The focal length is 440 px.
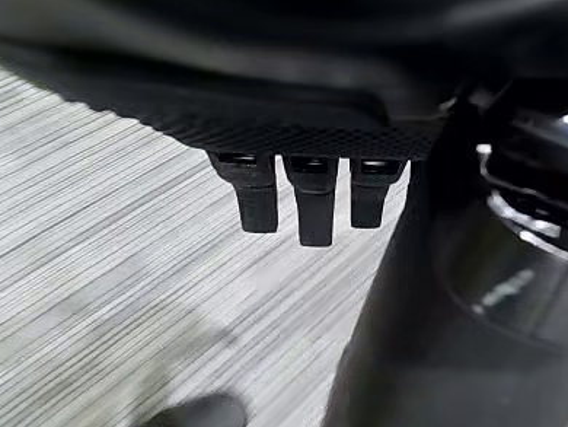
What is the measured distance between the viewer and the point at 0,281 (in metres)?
0.61

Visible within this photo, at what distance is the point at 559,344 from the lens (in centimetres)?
7.2

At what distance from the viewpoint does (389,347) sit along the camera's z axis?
0.09 metres

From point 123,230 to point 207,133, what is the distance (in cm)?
59.2

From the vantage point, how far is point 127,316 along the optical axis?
2.030ft

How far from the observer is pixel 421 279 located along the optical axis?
82 mm

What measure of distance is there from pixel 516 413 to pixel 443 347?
2.3cm

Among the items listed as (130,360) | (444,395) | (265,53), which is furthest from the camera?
(130,360)

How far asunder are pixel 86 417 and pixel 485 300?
24.47 inches

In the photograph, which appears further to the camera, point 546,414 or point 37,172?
point 37,172

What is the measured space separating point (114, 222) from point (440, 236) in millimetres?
624

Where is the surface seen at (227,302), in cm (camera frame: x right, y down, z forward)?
(-7.6, 12.6, 64.6)

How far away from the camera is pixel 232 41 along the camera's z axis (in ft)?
0.21

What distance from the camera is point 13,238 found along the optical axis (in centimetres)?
62.6

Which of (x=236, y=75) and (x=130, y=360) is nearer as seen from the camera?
(x=236, y=75)

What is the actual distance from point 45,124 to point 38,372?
320 millimetres

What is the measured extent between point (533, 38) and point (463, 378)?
6.5 centimetres

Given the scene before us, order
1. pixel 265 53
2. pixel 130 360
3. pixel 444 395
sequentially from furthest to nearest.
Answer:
pixel 130 360
pixel 444 395
pixel 265 53

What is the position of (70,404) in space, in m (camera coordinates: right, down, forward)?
(-0.252, 0.232, 0.584)

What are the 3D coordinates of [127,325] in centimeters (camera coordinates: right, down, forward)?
(-19.7, 14.6, 61.6)

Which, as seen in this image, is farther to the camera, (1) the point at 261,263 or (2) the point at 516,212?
(1) the point at 261,263

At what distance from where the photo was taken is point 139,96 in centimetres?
7.8

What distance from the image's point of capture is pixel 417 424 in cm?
9.3
